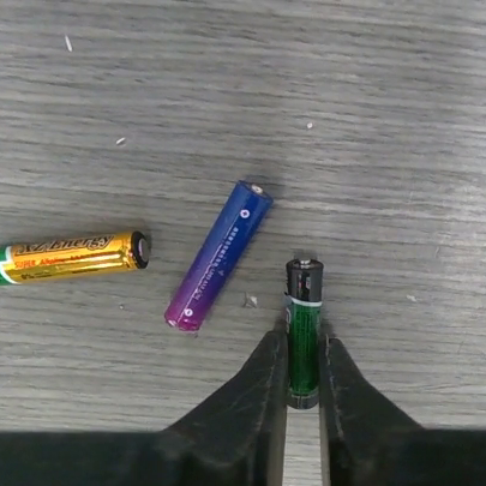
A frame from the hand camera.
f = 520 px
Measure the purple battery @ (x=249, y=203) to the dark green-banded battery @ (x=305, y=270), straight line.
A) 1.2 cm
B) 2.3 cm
B

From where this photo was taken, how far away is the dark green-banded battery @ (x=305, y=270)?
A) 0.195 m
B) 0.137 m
B

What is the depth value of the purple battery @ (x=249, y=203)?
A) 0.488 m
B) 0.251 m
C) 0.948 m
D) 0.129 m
D

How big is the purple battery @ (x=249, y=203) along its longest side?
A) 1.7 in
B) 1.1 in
A

